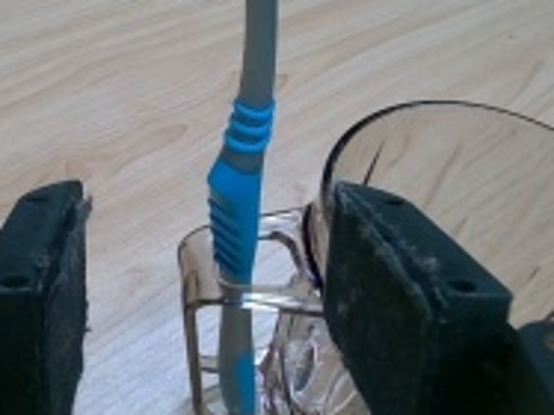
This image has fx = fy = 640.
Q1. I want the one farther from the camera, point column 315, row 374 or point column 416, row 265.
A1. Point column 315, row 374.

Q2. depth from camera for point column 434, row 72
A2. 36.3 centimeters.

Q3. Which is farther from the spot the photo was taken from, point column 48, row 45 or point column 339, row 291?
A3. Point column 48, row 45.

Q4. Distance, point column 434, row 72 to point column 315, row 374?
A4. 23.2 centimeters.

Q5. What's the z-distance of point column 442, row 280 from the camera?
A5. 8.0 centimeters.

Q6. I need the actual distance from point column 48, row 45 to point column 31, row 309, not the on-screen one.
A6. 28.4 centimeters.

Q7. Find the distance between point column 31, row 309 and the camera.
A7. 7.0 centimeters.

